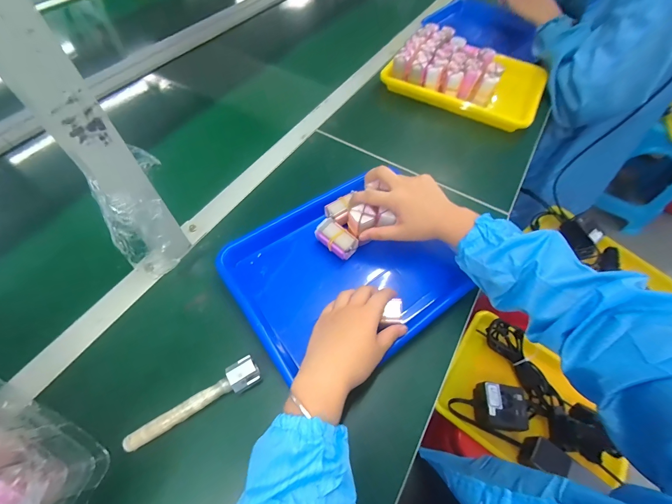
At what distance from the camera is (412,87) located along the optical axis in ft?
2.143

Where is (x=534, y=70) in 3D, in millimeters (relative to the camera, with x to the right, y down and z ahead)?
(447, -409, 688)

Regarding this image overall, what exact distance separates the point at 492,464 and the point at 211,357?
0.395 meters

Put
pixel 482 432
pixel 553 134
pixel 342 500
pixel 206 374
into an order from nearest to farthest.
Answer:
pixel 342 500 → pixel 206 374 → pixel 482 432 → pixel 553 134

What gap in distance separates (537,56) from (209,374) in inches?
36.22

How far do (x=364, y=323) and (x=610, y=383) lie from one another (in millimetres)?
215

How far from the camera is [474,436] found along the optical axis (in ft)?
1.838

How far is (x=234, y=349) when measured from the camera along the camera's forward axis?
39.0 centimetres

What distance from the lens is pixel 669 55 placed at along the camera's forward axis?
546 millimetres

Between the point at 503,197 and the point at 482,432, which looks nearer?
the point at 482,432

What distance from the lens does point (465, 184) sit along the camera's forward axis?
0.733 m

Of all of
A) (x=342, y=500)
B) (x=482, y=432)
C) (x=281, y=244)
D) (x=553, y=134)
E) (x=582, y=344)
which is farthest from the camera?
(x=553, y=134)

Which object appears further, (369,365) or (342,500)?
(369,365)

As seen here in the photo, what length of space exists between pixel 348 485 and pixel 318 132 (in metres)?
0.563

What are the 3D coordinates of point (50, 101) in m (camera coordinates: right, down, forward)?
(-0.226, -0.119, 0.241)

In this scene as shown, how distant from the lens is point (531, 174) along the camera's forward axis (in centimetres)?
84.9

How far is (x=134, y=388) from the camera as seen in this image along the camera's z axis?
0.349 m

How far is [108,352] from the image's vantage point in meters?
0.372

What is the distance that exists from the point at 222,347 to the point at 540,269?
386mm

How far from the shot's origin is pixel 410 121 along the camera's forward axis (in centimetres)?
68.7

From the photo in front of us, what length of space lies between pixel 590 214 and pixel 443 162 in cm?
132.2

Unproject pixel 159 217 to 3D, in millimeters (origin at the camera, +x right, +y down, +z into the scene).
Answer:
(-219, -43, 379)

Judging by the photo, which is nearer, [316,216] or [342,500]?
[342,500]
